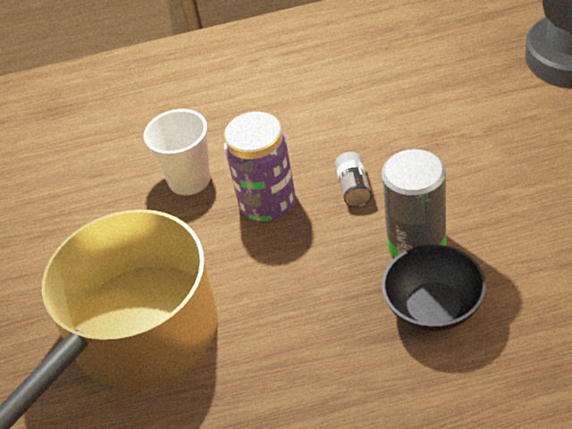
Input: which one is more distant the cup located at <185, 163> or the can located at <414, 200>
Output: The cup.
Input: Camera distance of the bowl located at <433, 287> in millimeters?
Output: 1028 millimetres.
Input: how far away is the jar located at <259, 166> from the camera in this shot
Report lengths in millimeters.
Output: 1056 millimetres.
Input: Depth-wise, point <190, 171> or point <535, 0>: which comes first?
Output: Point <190, 171>.
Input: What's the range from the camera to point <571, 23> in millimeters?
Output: 1154 millimetres.
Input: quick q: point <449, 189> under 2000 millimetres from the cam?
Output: Yes.
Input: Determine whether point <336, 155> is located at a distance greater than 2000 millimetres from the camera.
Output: No.
